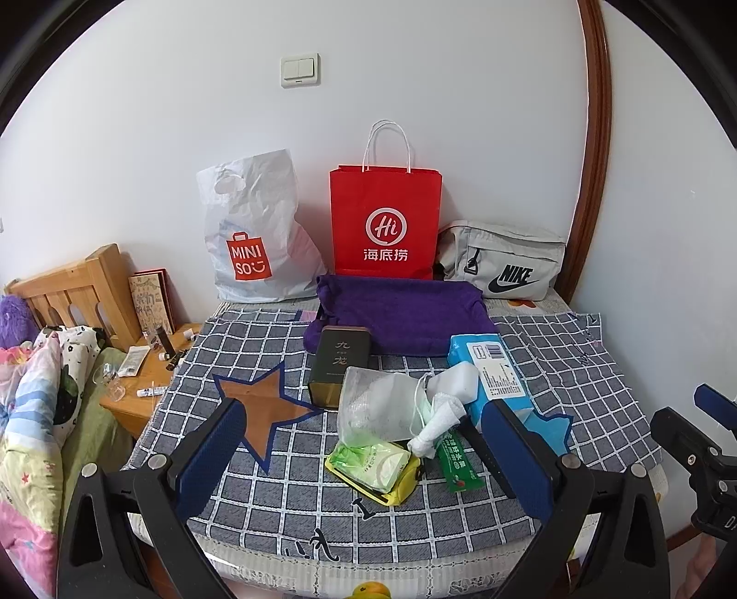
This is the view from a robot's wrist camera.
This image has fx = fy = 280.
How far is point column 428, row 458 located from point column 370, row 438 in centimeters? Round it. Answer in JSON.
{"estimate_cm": 10}
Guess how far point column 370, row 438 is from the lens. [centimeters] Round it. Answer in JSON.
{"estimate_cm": 29}
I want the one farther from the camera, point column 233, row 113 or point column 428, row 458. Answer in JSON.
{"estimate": "point column 233, row 113"}
